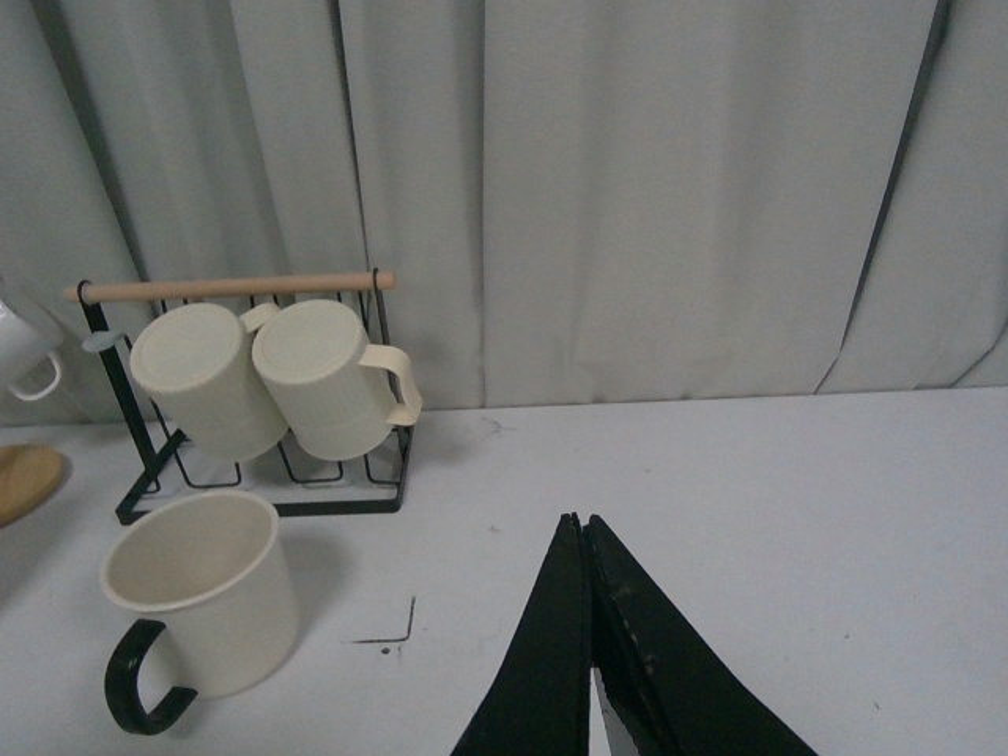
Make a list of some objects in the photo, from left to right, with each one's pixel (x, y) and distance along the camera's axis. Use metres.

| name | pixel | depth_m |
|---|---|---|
| round wooden board | [29, 473] | 0.541 |
| white mug | [29, 336] | 0.465 |
| white mug | [194, 361] | 0.404 |
| white mug | [205, 577] | 0.401 |
| white mug | [339, 392] | 0.418 |
| black metal dish rack | [370, 493] | 0.512 |
| gray curtain | [567, 200] | 0.486 |

